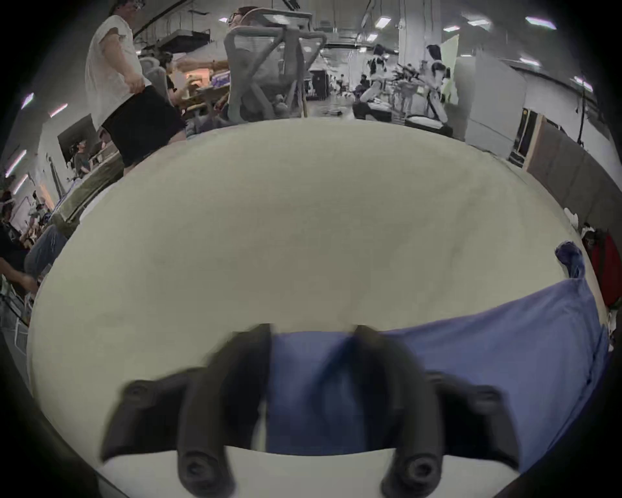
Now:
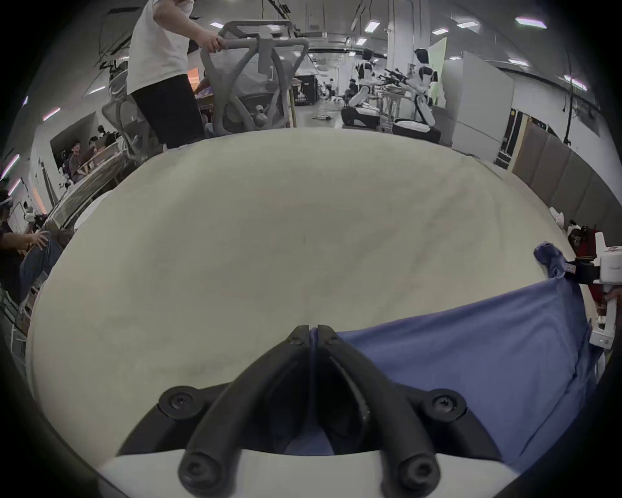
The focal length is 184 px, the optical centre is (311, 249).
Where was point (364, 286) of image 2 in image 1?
[407, 286]
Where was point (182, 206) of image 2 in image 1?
[192, 194]
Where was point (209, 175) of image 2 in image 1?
[222, 163]
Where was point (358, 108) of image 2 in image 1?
[369, 103]
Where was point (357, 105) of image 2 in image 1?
[369, 101]
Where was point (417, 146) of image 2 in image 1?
[437, 140]
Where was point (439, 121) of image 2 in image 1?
[451, 118]
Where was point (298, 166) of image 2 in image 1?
[319, 154]
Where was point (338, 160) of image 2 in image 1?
[360, 149]
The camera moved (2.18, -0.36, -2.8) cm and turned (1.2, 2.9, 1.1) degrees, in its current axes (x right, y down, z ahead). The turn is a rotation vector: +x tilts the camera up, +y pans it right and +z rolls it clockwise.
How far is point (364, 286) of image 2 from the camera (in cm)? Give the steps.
In image 1: (407, 286)
Lens distortion: too large to triangulate
Estimated depth ≈ 16.8 cm
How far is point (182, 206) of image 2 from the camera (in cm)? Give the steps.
In image 1: (192, 194)
Lens distortion: too large to triangulate
Estimated depth ≈ 27.7 cm
